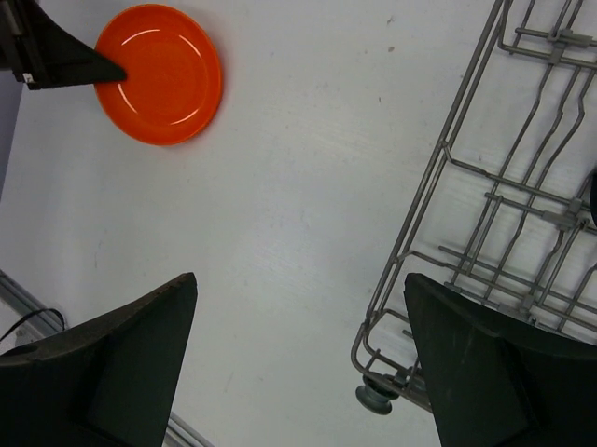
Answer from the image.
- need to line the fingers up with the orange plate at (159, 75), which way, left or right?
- left
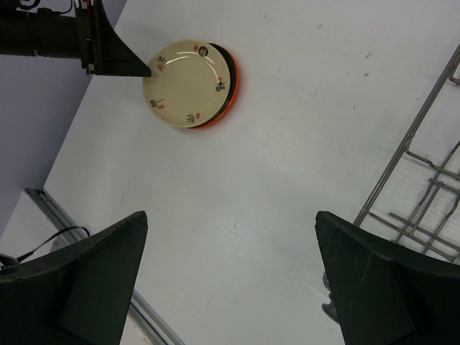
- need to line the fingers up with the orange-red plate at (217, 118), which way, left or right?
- left
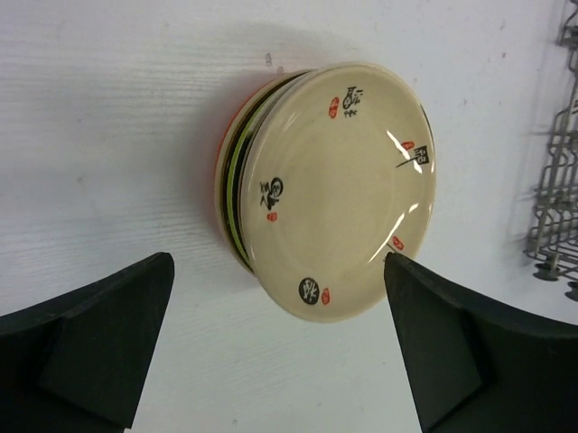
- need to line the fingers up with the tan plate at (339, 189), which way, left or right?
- right
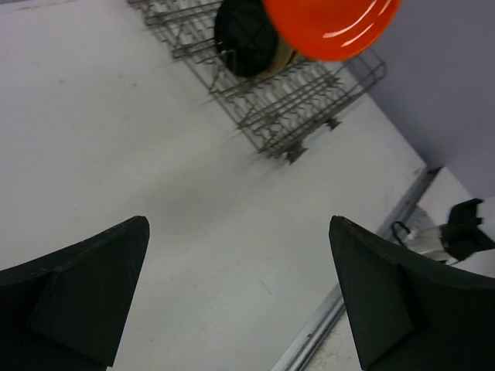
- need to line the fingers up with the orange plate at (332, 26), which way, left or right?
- right
